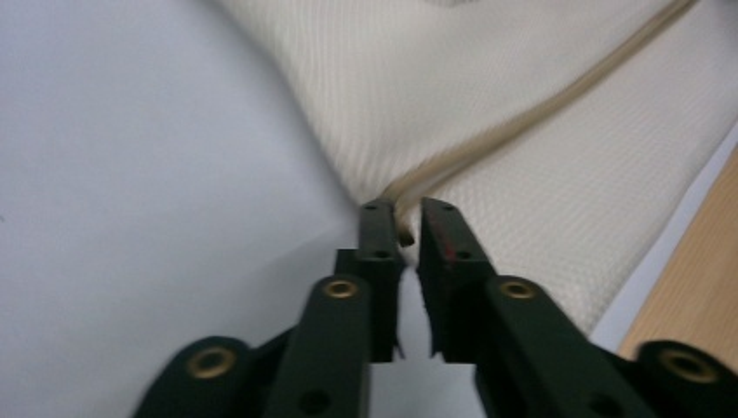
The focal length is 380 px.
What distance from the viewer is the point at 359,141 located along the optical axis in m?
0.158

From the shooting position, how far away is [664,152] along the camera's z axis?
0.209 m

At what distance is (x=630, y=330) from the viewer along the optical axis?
0.505ft

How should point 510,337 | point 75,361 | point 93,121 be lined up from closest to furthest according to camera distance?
point 510,337 < point 75,361 < point 93,121

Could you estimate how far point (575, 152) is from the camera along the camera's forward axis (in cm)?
19.3

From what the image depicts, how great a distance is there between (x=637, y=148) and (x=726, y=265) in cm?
7.0

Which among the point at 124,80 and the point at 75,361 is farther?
the point at 124,80

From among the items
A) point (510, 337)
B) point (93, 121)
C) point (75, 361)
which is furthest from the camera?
point (93, 121)

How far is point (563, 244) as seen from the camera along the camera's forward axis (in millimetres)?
165

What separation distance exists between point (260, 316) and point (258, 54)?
124 millimetres

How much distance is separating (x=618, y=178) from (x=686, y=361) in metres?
0.158

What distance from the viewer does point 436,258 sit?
85 mm

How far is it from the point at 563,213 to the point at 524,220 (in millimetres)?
22

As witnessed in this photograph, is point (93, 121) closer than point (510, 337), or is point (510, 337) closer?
point (510, 337)

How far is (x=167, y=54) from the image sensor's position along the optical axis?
167mm

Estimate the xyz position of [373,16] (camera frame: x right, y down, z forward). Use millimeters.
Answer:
(3, -98, 192)

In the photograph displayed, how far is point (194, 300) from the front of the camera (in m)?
0.123

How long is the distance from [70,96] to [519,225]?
0.192 metres

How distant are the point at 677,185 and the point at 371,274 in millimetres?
206

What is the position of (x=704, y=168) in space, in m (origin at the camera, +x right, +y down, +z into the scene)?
(0.191, -0.023, 0.212)

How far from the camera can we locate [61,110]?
0.478ft

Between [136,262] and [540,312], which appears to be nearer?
[540,312]

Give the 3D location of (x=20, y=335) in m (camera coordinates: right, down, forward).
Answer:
(-0.098, 0.036, 0.106)
